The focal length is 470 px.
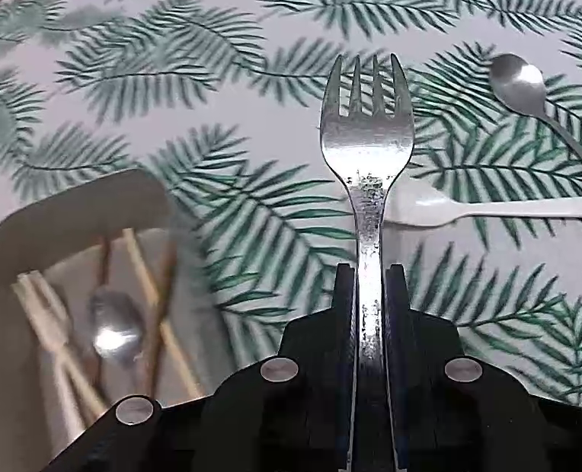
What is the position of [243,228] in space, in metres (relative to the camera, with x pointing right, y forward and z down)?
(-0.028, 0.275, -0.004)

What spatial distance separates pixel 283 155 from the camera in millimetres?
299

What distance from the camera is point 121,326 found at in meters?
0.233

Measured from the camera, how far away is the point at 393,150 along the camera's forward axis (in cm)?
13.6

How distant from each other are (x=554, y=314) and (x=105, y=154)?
31.2 cm

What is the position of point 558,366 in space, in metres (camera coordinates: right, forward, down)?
(0.130, 0.202, 0.071)

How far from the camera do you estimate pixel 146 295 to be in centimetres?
25.9

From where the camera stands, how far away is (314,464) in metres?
0.074

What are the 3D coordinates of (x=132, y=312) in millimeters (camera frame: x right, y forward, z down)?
(-87, 243, 43)

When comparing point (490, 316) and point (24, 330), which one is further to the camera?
point (24, 330)

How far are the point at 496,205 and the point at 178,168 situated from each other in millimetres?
203

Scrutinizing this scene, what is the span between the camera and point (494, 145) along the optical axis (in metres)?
0.276

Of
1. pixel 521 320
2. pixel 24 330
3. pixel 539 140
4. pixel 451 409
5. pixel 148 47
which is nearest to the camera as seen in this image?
pixel 451 409

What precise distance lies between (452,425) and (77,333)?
239mm

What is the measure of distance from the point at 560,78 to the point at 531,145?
8.0 centimetres

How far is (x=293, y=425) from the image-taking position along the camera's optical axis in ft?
0.256

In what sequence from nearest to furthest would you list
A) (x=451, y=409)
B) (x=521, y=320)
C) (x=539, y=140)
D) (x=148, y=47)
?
1. (x=451, y=409)
2. (x=521, y=320)
3. (x=539, y=140)
4. (x=148, y=47)

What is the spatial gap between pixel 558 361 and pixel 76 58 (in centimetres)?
46.2

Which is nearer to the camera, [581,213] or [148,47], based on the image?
[581,213]

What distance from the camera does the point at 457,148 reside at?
280 millimetres

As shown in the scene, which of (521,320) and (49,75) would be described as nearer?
(521,320)

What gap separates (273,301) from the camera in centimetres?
25.0

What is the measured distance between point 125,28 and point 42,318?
0.304 m
